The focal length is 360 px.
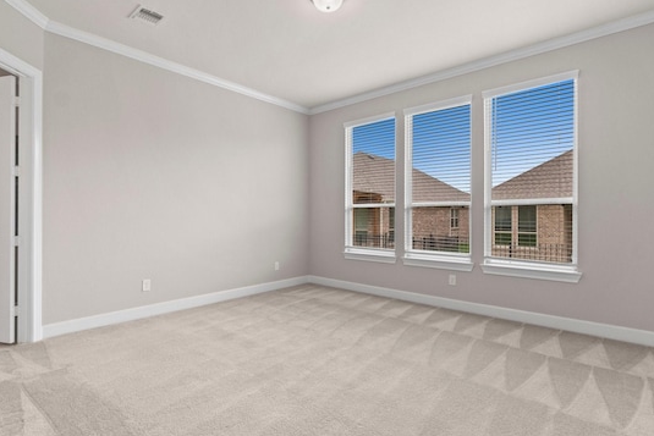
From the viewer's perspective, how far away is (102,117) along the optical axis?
3777 millimetres

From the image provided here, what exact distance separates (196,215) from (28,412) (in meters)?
2.83

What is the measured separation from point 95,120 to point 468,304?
472 centimetres

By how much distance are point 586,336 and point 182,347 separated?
387 centimetres

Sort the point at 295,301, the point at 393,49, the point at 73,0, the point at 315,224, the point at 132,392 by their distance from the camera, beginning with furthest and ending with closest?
the point at 315,224 → the point at 295,301 → the point at 393,49 → the point at 73,0 → the point at 132,392

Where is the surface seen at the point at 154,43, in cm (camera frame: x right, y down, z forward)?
(-184, -187, 382)

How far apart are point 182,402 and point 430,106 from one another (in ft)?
14.3

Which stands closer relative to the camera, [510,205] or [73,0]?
[73,0]

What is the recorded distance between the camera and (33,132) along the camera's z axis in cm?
325

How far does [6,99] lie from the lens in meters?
3.22

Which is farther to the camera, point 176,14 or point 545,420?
point 176,14

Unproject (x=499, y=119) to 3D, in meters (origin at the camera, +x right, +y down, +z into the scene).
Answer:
(2.02, -1.16, 4.33)

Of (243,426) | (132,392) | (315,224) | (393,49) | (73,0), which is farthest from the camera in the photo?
(315,224)

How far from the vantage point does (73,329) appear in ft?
11.7

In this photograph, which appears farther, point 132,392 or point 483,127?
point 483,127

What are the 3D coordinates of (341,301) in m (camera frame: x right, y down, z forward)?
(0.20, 1.15, 5.02)

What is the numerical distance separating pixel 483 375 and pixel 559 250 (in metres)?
1.94

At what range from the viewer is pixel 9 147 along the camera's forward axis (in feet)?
10.5

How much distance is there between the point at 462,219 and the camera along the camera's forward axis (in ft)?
15.3

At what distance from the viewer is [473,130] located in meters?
4.51

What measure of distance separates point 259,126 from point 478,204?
130 inches

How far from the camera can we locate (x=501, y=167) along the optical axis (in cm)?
432

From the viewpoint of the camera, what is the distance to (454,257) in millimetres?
4710
